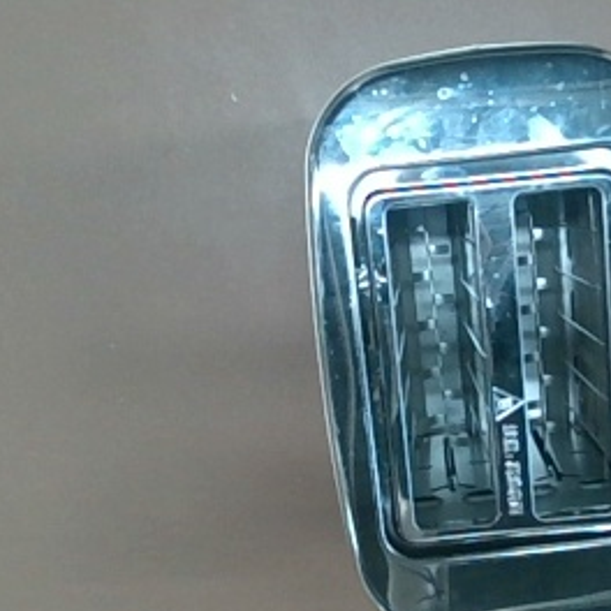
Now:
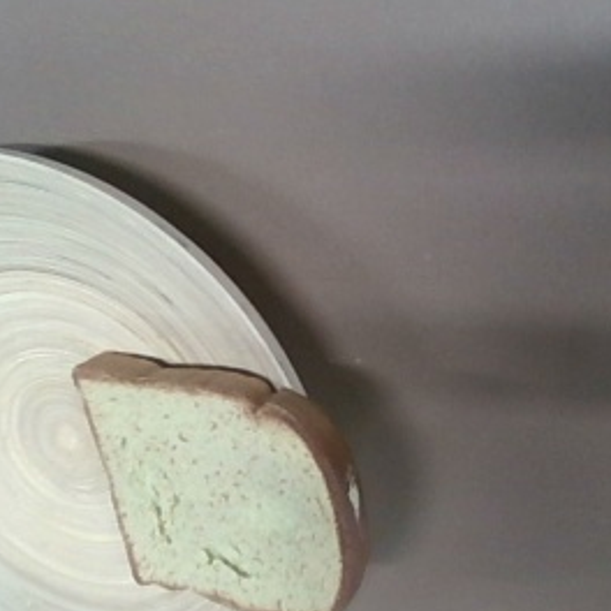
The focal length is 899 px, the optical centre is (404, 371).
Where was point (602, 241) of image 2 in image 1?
[95, 289]
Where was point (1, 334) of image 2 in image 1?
out of view
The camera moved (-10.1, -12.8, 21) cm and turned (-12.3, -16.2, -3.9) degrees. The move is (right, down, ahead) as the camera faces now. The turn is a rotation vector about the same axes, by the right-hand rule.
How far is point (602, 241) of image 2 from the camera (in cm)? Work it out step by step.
Match in image 1: (95, 289)
Lens distortion: small
Corrected for the turn = (95, 289) rotated by (12.3, 16.2, 3.9) degrees = (366, 84)
Parallax in x = 366 - 602 = -236 px
Pixels from centre = 366 - 404 = -38 px
Depth = (focal length · move right - pixels from centre · move ahead) / parallax = (899 · (-10.1) - (-38) · 21) / (-236) = (-9079.9 - (-798)) / (-236) = -8281.9 / (-236) = 35.1 cm
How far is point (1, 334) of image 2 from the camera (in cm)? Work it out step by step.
Match in image 1: out of view, so can't triangulate
Depth by eye ≈ 43.8 cm
